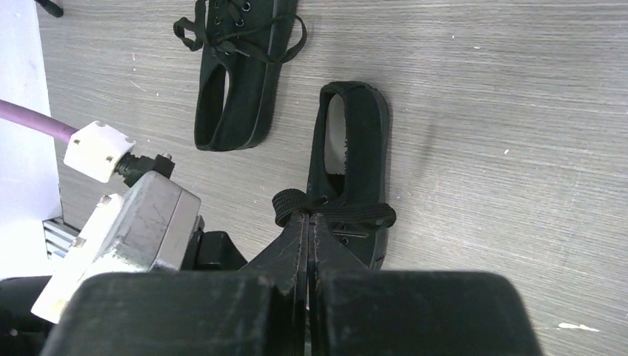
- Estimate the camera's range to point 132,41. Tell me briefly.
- Estimated at 448 mm.
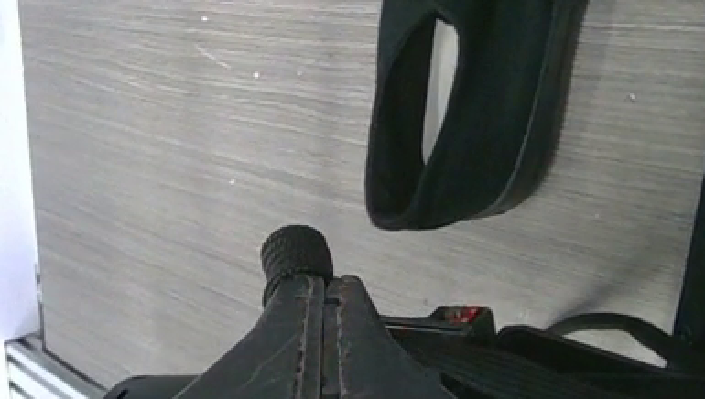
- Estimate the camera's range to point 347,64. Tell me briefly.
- Estimated at 419 mm.
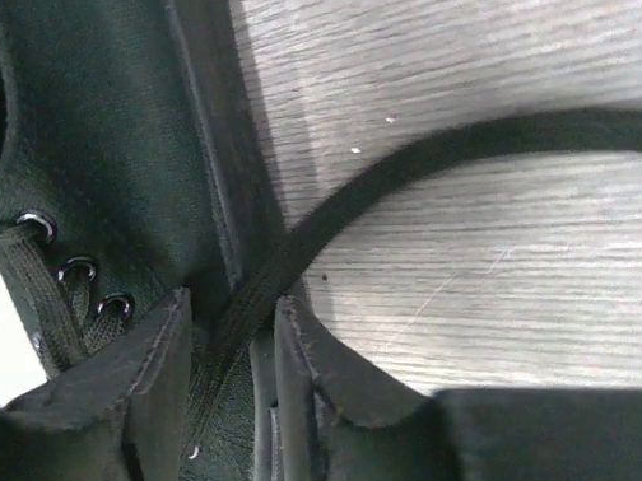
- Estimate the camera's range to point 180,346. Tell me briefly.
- Estimated at 113 mm.
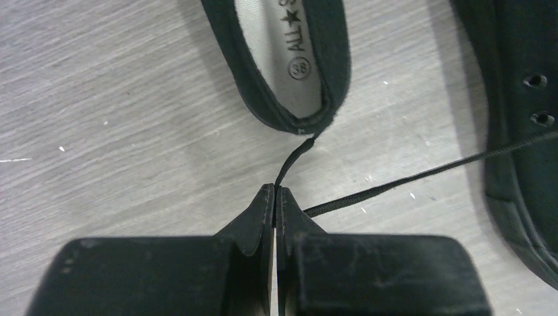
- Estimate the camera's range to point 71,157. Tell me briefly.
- Estimated at 192 mm.
